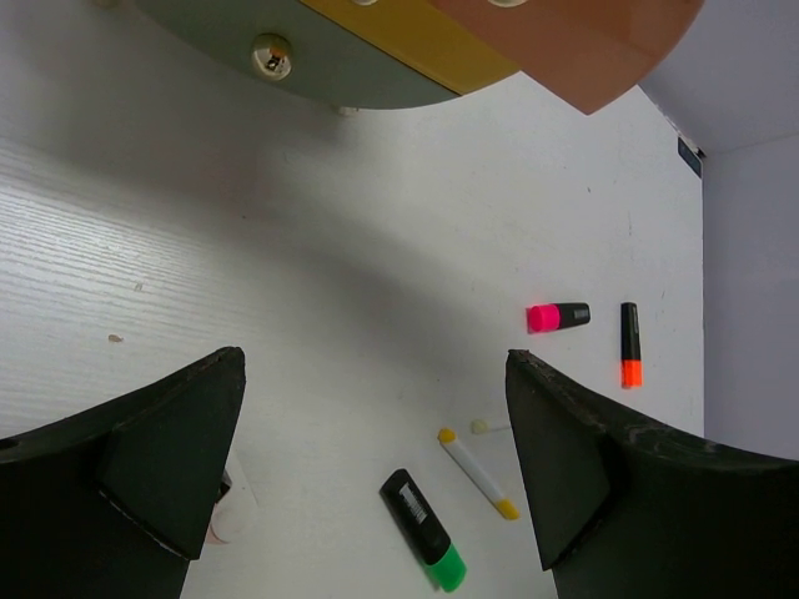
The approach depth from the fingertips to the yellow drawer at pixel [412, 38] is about 7.0 inches.
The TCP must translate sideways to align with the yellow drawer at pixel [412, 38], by 0.6 inches to the right.
